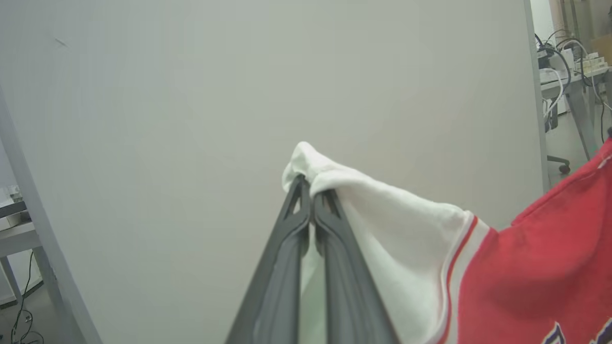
d(the plain pale wall at 229,91, the point at 101,26) (cm): 20.4
closer one (the point at 251,12, the point at 538,165): point at 251,12
camera-to-plain pale wall at 229,91 distance (cm): 41.1
the point at 533,191 depth estimate (cm): 69.5
which nearer the point at 146,88 vs the point at 541,165: point at 146,88
the point at 153,189 distance to camera (cm): 40.7
